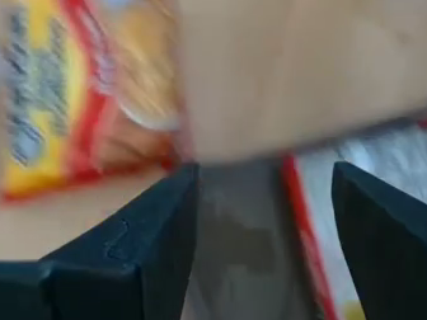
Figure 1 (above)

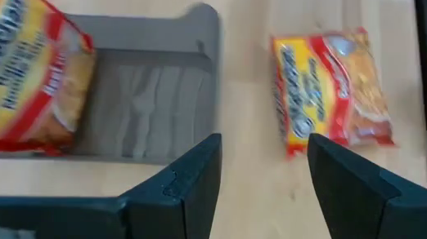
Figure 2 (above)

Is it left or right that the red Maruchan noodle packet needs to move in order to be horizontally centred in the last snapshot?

right

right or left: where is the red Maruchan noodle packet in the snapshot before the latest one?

left

